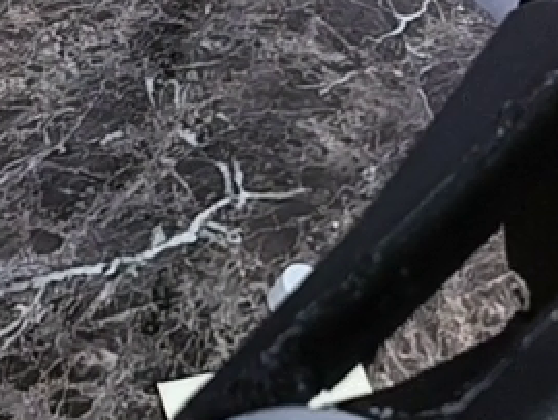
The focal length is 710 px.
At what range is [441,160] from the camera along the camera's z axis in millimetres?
83

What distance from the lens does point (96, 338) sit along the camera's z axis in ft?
1.05

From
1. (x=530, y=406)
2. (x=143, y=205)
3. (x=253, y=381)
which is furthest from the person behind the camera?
(x=143, y=205)

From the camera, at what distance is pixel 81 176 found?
1.211 feet

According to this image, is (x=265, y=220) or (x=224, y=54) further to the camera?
(x=224, y=54)

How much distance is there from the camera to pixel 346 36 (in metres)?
0.54

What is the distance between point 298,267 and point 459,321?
0.384ft

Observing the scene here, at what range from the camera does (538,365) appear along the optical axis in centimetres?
5.6

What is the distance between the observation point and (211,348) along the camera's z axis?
0.34 m

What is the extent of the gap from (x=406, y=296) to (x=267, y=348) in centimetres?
1.8

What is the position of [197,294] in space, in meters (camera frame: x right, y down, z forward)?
(-0.041, 0.043, 0.355)

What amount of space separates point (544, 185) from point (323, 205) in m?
0.33

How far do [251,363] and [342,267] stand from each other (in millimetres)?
15

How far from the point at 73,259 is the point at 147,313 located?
4.6 centimetres

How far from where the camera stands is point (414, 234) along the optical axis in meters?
0.08

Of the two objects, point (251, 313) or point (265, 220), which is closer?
point (251, 313)

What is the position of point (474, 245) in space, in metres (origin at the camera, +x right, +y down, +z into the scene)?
(0.024, 0.004, 0.084)

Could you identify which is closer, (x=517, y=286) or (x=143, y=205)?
(x=143, y=205)

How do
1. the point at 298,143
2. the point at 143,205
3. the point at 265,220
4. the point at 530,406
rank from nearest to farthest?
the point at 530,406 < the point at 143,205 < the point at 265,220 < the point at 298,143

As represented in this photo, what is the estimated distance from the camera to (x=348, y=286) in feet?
0.26

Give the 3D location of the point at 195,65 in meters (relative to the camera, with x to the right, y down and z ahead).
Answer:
(-0.054, -0.094, 0.453)

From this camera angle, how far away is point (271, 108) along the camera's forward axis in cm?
45.5

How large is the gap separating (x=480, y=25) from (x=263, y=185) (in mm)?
341
